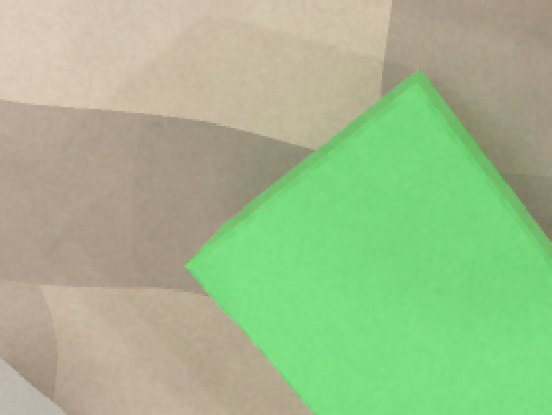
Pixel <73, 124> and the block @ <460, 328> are 3.1 inches apart.
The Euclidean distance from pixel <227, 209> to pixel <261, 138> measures 0.6 inches.
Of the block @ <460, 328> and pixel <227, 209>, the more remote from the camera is pixel <227, 209>.
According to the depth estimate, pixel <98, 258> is 6.7 inches from the camera.
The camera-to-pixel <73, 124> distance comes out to 6.5 inches.
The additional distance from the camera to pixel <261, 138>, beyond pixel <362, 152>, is 1.3 inches.
